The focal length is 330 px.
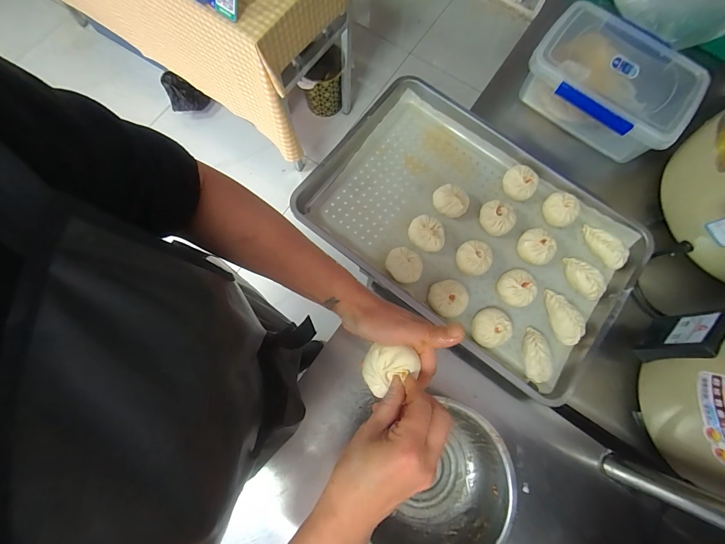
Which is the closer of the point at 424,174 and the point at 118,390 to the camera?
the point at 118,390

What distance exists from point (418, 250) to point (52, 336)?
54.8 centimetres

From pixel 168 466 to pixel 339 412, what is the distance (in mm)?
395

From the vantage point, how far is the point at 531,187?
0.642 meters

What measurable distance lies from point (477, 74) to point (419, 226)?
2.024 m

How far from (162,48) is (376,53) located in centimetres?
111.9

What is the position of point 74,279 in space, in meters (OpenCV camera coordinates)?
(-0.146, 0.004, 0.169)

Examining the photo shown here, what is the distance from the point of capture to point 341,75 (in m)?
1.448

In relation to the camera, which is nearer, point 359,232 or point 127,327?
point 127,327

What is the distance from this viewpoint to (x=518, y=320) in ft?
1.992

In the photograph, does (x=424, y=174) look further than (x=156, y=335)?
Yes

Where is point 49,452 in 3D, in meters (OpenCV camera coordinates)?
(-0.136, 0.079, 0.145)

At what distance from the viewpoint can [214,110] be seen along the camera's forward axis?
152.9 centimetres

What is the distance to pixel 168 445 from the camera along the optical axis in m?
0.195

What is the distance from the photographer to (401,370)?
0.339 metres

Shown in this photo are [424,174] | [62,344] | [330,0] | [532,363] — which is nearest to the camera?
[62,344]

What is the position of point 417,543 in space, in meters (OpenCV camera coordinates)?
(0.081, 0.405, 0.497)

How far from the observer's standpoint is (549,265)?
645 mm

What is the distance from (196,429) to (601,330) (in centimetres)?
63.8

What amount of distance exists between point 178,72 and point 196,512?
1596 mm

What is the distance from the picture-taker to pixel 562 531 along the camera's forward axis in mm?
530

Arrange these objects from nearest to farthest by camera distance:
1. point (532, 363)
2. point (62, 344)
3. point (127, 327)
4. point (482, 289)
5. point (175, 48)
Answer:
point (62, 344) < point (127, 327) < point (532, 363) < point (482, 289) < point (175, 48)

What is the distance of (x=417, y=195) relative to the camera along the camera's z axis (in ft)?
2.193
